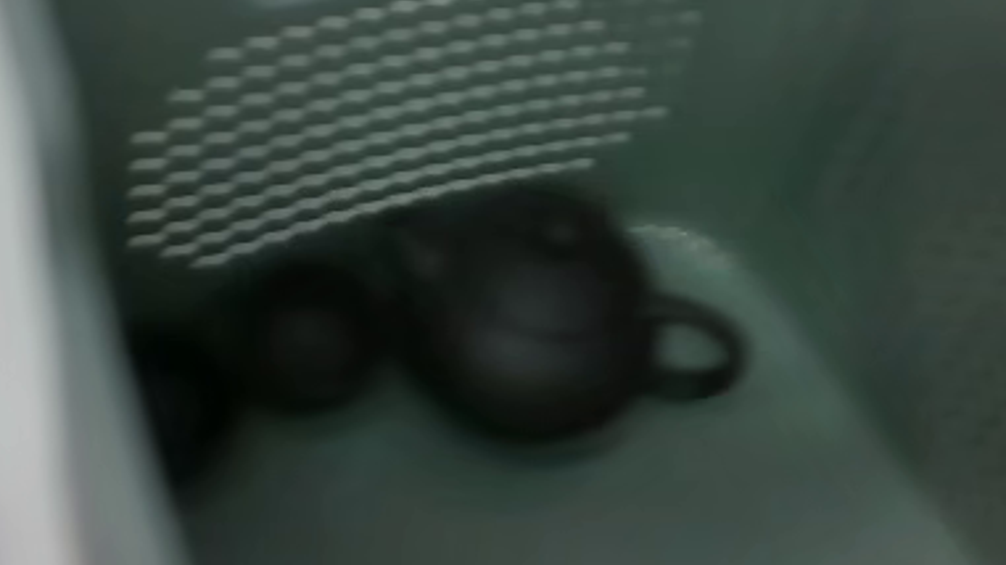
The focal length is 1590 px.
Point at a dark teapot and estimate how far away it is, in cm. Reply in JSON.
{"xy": [534, 312], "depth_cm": 45.3}
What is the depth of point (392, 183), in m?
0.48
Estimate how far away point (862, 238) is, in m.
0.49
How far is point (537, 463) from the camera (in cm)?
47.8
